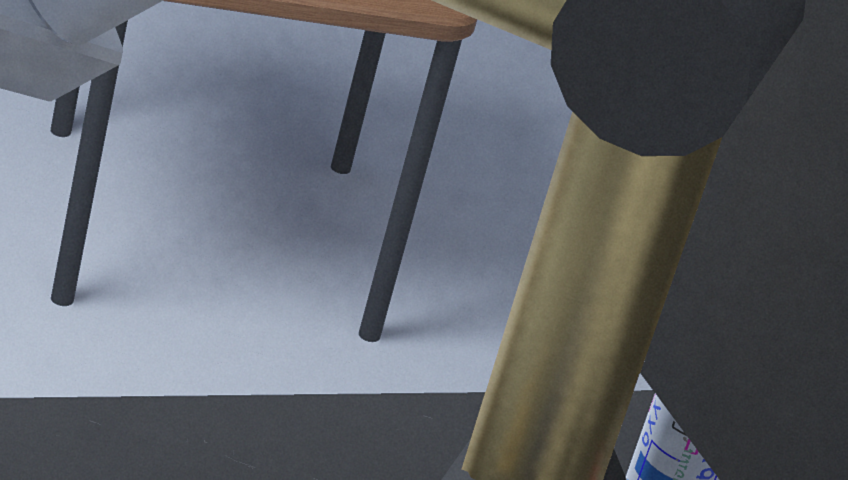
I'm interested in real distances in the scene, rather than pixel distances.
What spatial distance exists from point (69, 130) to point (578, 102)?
230.8cm

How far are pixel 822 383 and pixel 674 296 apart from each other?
14.1 cm

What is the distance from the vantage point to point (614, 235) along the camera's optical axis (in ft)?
3.899

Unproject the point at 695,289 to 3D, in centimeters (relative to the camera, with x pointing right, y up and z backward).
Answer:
(14.7, -2.7, -139.5)

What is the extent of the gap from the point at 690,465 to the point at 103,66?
16.33 inches

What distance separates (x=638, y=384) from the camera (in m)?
3.224

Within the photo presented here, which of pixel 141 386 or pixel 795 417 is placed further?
pixel 141 386

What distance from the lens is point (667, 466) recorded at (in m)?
1.507

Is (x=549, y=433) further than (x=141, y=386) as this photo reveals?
No

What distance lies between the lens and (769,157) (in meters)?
1.327

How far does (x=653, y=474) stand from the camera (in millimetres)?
1516

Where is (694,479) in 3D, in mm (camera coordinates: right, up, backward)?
(158, -140, -1506)

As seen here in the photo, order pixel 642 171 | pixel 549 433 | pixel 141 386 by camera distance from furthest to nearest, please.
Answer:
1. pixel 141 386
2. pixel 549 433
3. pixel 642 171

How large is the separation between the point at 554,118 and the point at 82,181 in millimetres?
961

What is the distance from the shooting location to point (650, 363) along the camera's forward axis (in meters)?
1.439

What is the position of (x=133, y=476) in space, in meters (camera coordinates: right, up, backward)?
(-0.170, -0.139, -1.510)

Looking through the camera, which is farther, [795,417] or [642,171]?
[795,417]

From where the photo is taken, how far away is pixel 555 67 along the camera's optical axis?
1.144 m

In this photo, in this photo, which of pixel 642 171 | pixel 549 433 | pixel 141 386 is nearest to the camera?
pixel 642 171

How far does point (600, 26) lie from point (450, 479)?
287 mm

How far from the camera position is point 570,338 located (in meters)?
1.222

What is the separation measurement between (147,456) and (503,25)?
1.469 feet

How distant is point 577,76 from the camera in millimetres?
1142
